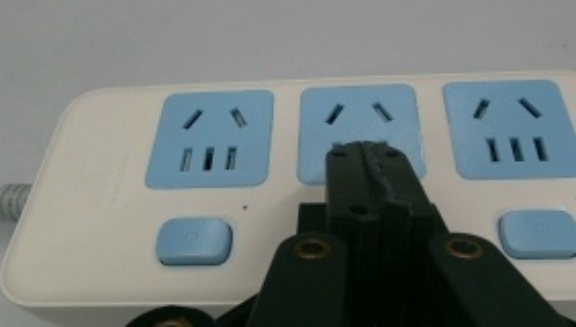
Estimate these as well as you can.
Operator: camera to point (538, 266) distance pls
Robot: 9.7 cm
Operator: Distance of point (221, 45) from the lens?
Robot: 19.5 cm
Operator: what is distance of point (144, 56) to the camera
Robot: 19.8 cm
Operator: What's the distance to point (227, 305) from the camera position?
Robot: 10.4 cm
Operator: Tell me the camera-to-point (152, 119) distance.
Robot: 13.7 cm
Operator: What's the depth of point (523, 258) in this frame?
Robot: 9.8 cm
